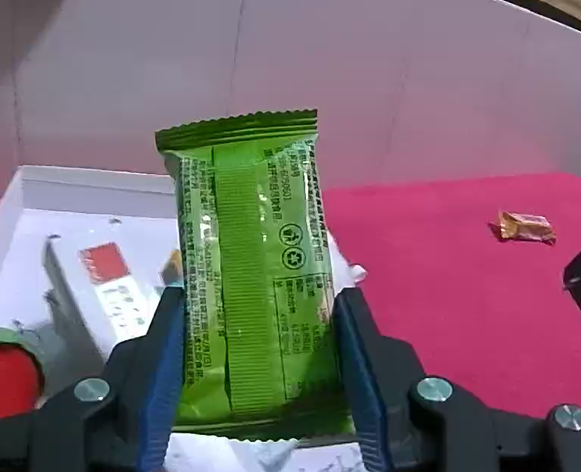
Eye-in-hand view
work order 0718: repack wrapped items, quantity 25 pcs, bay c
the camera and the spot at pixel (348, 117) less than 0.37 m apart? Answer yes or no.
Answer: no
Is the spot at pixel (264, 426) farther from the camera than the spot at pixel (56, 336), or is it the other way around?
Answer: the spot at pixel (56, 336)
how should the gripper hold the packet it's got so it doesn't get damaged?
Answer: keep a gentle, even grip on both sides so the wrapper doesn't burst or the contents get crushed.
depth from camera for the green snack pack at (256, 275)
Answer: around 0.119 m
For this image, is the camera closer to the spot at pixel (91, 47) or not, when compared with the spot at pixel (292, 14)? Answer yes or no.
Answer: yes
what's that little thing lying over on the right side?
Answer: it's a small item in a shiny brown and orange wrapper, probably a candy.
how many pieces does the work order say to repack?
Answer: the work order says to repack 25 pcs.
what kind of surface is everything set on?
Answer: a bright pinkish-red tabletop
